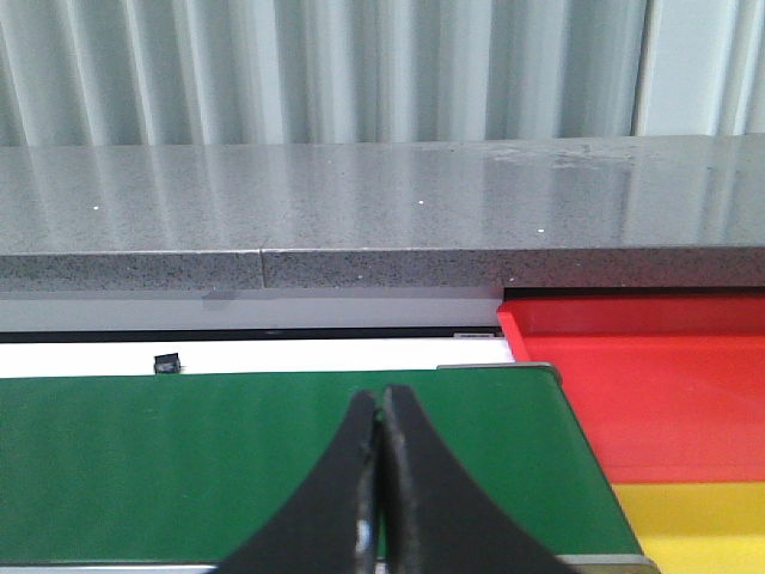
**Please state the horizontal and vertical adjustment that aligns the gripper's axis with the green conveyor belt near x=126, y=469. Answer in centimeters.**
left: 13.2 cm, down: 12.7 cm

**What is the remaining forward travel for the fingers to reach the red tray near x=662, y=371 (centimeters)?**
33.5 cm

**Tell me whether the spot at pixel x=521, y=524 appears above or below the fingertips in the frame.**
below

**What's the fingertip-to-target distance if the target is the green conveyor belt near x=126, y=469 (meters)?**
0.235 m

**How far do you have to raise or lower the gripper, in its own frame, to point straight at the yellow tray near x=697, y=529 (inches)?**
down: 7.0 in

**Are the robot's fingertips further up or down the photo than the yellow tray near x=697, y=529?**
up

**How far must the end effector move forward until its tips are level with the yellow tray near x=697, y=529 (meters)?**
0.162 m

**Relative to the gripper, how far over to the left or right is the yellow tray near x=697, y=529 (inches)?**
right: 6.8 in

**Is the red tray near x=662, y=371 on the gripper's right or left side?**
right

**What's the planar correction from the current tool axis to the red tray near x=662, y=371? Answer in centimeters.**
right: 22.9 cm, down: 17.7 cm

